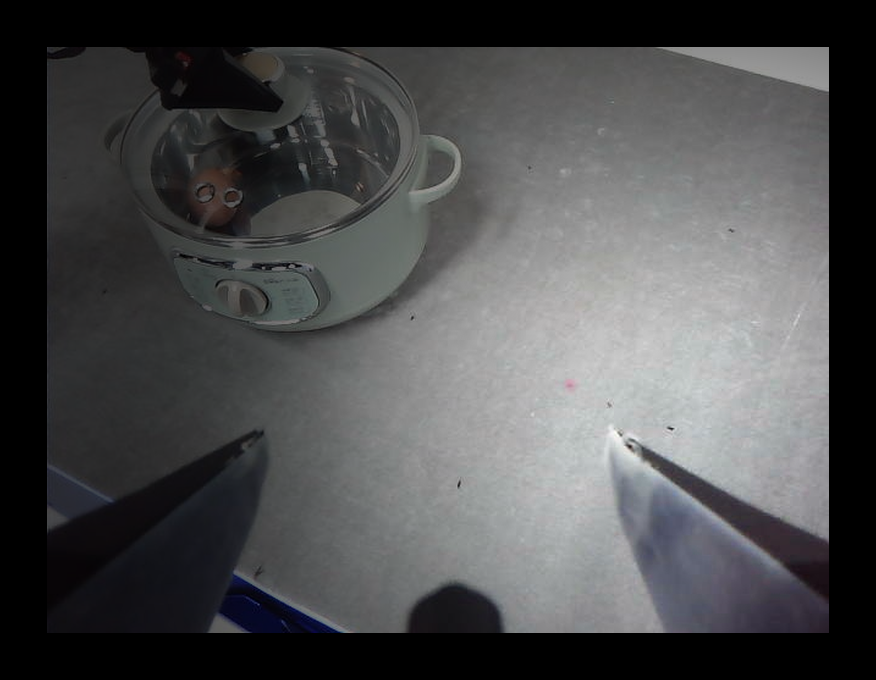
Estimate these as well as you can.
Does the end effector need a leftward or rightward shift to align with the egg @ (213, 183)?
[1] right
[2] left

[2]

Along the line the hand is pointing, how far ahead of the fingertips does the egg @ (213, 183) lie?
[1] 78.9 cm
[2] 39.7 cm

[2]

